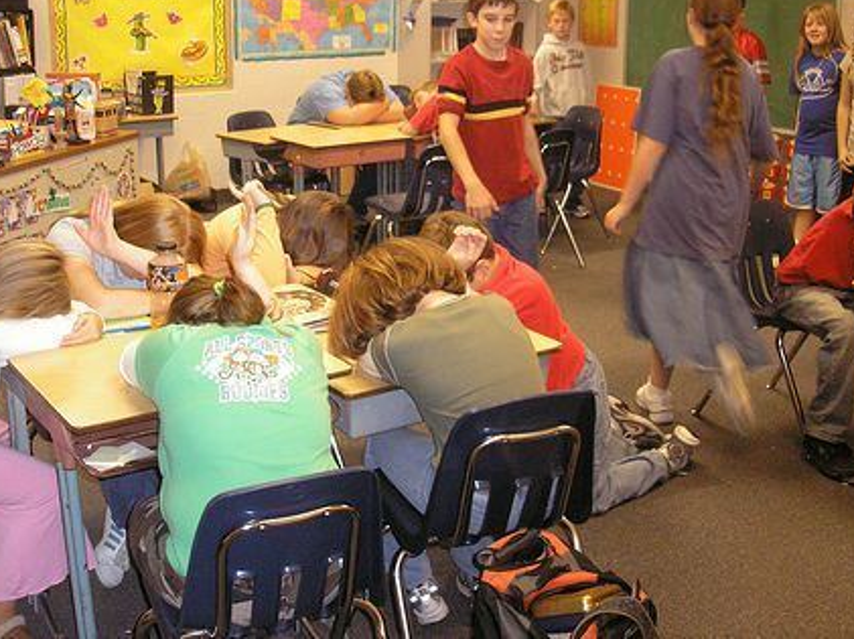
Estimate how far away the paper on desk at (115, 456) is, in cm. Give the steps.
Opposite edges: (87, 467), (154, 450)
Physical size ≈ 14.5 cm
Size in the image = sqrt((154 - 87)^2 + (467 - 450)^2) = 69 px
Focal length ≈ 1190 px
Distance from the camera = focal length * physical size / size in the image = 1190 * 14.5 / 69 = 250.1 cm
